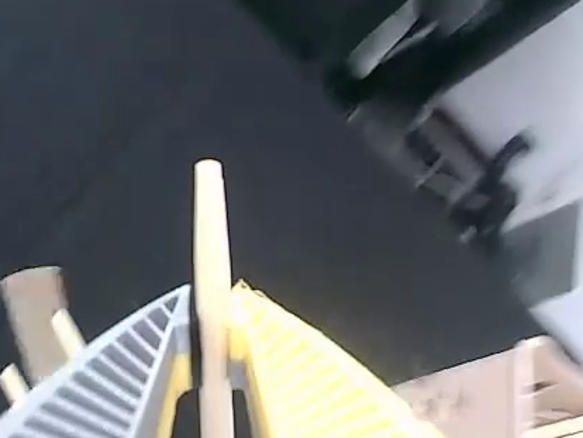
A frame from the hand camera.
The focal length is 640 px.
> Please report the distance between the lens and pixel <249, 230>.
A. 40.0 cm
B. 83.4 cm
A
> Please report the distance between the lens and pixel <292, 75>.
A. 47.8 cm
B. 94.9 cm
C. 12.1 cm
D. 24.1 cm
A
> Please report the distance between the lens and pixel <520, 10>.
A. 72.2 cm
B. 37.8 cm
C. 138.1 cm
C
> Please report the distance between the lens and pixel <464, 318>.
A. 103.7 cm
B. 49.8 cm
B
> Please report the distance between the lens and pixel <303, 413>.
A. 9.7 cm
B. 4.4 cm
A
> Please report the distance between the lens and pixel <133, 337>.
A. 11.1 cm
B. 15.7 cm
A
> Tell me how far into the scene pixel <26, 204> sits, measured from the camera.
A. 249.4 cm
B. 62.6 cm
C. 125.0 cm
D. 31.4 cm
D
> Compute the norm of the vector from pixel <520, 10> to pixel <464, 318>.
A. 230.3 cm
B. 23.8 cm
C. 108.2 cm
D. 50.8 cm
C
